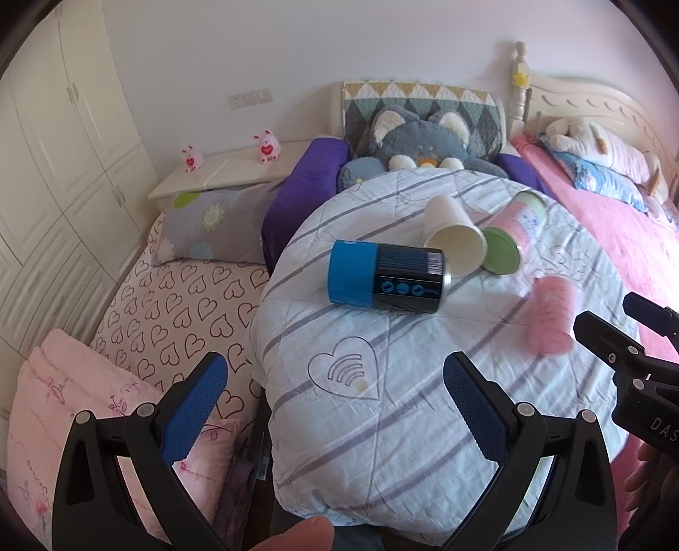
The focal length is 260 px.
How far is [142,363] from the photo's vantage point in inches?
28.98

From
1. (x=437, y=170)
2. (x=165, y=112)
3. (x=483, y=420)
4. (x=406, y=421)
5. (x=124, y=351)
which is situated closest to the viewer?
(x=483, y=420)

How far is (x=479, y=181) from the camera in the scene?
16.39 inches

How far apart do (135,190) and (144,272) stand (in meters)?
0.808

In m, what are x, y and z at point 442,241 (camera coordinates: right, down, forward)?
(0.117, -0.041, 0.262)

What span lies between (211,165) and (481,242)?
4.803 feet

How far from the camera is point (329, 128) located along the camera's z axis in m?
0.995

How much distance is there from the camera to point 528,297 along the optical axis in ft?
0.835

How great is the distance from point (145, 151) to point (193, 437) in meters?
2.093

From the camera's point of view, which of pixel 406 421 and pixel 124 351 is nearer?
pixel 406 421

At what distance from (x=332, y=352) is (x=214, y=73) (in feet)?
4.995

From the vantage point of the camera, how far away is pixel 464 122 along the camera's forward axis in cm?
79.1

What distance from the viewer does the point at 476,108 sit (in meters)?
0.789

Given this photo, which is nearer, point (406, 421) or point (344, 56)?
point (406, 421)

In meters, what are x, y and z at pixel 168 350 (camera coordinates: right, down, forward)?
(-0.580, 0.250, 0.764)

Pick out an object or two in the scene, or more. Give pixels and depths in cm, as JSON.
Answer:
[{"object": "white paper cup", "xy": [454, 237], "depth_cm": 25.5}, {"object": "blue-and-black can", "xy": [386, 276], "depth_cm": 23.2}, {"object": "pink-and-green canister", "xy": [515, 231], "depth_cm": 24.0}, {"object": "heart-print sheet", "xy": [178, 305], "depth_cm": 88.6}]

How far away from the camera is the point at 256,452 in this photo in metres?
0.588

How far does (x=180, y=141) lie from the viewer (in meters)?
1.314
